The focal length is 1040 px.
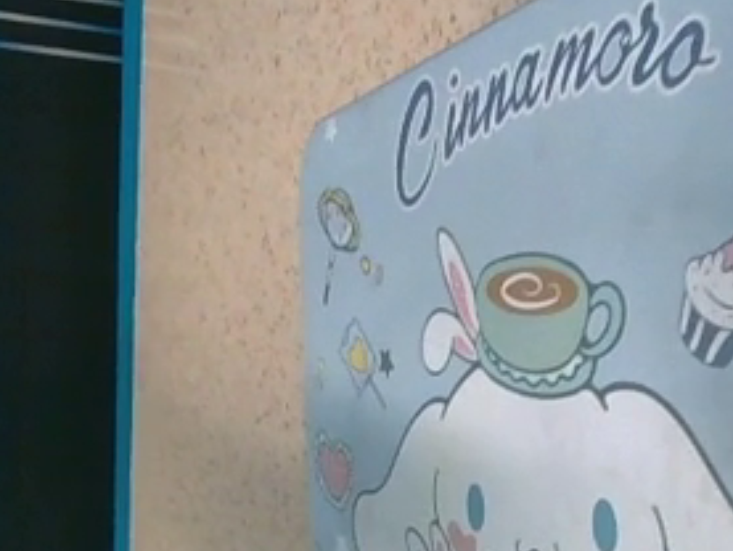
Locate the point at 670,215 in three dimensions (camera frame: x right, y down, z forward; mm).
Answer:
(41, -8, 138)

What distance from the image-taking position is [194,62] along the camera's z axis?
56.8 centimetres

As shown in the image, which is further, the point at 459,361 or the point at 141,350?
the point at 141,350

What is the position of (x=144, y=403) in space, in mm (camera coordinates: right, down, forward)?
(-136, 80, 642)

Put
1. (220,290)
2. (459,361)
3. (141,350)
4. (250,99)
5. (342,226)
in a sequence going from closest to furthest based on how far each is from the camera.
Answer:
(459,361) < (342,226) < (250,99) < (220,290) < (141,350)

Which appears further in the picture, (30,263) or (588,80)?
(30,263)

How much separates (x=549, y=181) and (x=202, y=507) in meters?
0.42

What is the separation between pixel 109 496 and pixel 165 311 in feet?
0.67

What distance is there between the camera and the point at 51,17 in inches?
28.04

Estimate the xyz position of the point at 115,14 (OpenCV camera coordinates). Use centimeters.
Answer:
(-16.8, -17.4, 73.1)

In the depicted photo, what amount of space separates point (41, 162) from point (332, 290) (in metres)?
0.53

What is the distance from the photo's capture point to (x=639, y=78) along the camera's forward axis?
0.14 metres

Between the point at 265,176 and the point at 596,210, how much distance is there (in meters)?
0.33

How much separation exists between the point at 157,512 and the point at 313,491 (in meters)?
0.40

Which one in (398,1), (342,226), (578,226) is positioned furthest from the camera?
(398,1)

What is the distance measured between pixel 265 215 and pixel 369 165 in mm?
257

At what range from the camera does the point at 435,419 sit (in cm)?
19.1

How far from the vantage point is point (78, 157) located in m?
0.72

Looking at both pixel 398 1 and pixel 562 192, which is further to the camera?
pixel 398 1

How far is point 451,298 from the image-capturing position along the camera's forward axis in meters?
0.19

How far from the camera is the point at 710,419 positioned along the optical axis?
5.13 inches

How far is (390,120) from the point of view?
0.21 metres

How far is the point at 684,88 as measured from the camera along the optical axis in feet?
0.45
